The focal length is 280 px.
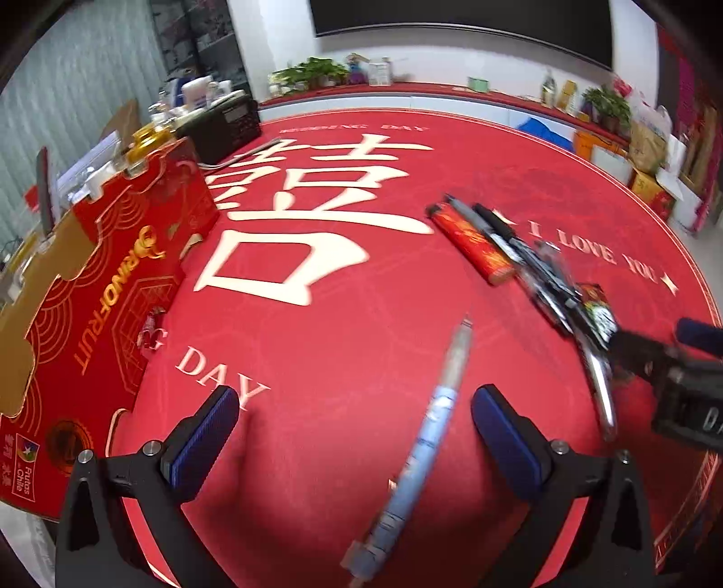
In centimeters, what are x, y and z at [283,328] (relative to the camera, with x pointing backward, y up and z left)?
(-15.3, -1.1, 4.0)

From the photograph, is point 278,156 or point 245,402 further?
point 278,156

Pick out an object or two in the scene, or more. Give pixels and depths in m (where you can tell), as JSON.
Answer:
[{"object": "light blue pen", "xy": [429, 421], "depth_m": 0.110}, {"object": "red lighter", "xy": [470, 244], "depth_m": 0.161}, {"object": "red fruit gift box", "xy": [104, 290]}, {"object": "black radio", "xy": [226, 122], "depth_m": 0.340}]

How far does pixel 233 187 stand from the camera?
0.931ft

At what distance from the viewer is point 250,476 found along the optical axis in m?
0.10

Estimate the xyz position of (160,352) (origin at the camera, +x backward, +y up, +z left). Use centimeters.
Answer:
(-15.4, -3.0, 13.2)

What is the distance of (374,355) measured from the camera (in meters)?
0.14

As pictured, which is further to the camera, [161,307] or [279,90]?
[279,90]

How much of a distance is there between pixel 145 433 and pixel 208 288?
11.1cm

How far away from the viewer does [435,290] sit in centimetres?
15.4

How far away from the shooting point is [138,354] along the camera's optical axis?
0.463 feet

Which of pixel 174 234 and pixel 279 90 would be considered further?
pixel 279 90

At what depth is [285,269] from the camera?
18.1 centimetres

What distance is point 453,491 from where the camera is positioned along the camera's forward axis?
0.09m

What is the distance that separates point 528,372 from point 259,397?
0.14 meters

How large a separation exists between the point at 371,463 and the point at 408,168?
10.10 inches

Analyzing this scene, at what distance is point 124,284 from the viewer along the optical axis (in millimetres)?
131

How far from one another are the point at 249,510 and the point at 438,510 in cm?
8.2
